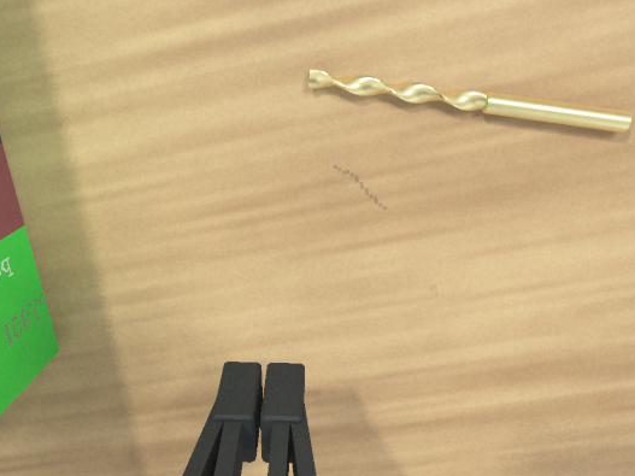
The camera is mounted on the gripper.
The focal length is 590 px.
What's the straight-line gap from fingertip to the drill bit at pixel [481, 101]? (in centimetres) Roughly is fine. 7 cm
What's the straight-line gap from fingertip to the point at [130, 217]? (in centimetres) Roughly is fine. 5 cm
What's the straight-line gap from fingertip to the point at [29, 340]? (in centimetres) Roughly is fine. 6 cm
